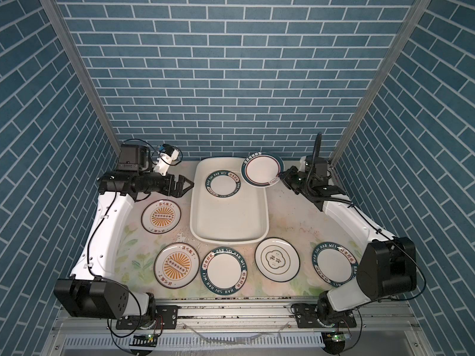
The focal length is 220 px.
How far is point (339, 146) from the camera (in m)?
1.19
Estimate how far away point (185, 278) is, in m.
0.83
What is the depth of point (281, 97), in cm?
97.2
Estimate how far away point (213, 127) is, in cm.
110.0
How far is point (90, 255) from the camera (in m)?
0.41
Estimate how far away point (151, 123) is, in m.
1.07
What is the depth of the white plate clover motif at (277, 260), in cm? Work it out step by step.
True span ≈ 18.2 cm
Endpoints: (254, 260), (300, 260)
Span in pixels = 300 - 254 = 46 px
Depth = focal length · true span / span in pixels = 220 · 18.2 / 46 = 87.0 cm
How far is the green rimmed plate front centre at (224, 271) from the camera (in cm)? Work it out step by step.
True span ≈ 17.9 cm
Endpoints: (206, 254), (241, 288)
Span in pixels = √((241 - 206)² + (288 - 254)²) = 49 px
Depth = focal length · true span / span in pixels = 220 · 17.9 / 49 = 80.4 cm
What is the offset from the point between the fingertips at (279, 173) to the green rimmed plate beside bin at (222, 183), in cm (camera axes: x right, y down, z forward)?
-22.8, 4.2, 23.7
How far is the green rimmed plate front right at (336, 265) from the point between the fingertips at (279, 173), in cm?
42.8
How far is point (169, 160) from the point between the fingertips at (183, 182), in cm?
10.9
